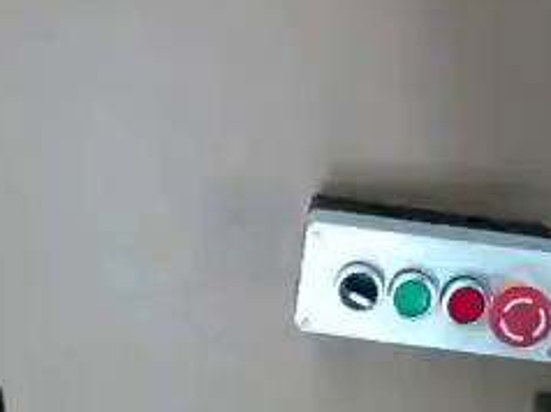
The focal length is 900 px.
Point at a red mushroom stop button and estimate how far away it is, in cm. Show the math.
Pixel: (522, 315)
Endpoints: (511, 345), (530, 288)
Size in pixels = √((530 − 511)² + (345 − 288)²) = 60 px
Real size ≈ 3.6 cm
Depth = focal length × real size / size in pixels = 900 × 3.6 / 60 = 54.0 cm
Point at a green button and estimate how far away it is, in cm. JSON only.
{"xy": [408, 297], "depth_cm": 54.8}
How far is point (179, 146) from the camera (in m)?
0.610
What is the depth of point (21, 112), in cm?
60.5
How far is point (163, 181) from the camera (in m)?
0.613
